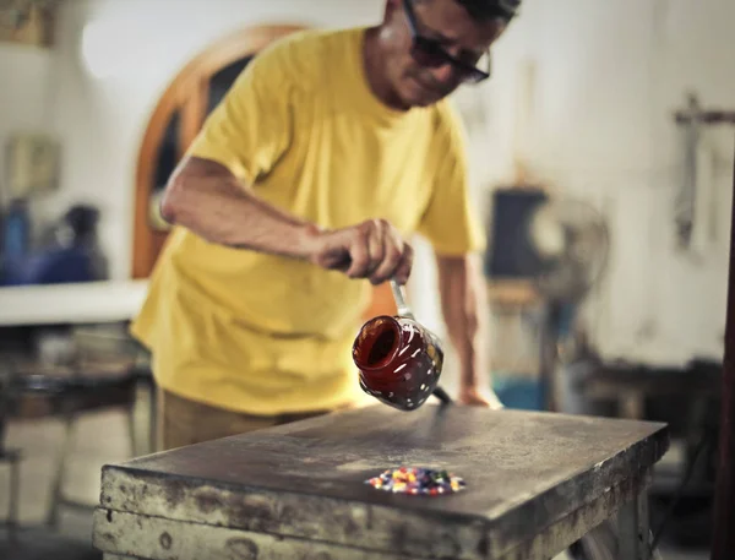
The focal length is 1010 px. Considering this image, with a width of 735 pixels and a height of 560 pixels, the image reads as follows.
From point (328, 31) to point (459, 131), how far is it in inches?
17.6

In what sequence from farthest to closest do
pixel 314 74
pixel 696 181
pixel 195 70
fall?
pixel 195 70 → pixel 696 181 → pixel 314 74

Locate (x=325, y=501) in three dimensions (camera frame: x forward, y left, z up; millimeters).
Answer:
(1237, 52, -272)

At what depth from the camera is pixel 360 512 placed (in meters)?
1.22

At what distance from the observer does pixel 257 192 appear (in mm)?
2266

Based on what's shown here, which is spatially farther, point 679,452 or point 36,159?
point 36,159

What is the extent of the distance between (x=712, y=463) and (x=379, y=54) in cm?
286

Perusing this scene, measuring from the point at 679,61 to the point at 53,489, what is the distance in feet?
13.0

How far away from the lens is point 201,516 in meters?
1.31

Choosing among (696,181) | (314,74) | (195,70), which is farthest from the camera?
(195,70)

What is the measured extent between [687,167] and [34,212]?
493 cm

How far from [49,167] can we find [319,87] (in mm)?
6031

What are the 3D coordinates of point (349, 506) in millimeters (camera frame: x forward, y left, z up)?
(1225, 22, -275)

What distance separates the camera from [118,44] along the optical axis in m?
7.44

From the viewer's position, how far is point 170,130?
7281mm

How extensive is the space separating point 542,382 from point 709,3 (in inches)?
89.0

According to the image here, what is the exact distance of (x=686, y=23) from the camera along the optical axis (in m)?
5.52

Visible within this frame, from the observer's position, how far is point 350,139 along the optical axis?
2.29 meters

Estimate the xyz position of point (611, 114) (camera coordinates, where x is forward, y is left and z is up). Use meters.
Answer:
(5.89, -1.43, 0.96)

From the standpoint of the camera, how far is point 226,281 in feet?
7.48

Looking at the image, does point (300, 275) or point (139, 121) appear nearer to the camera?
point (300, 275)

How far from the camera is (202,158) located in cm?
208

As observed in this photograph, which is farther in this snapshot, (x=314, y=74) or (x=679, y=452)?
(x=679, y=452)
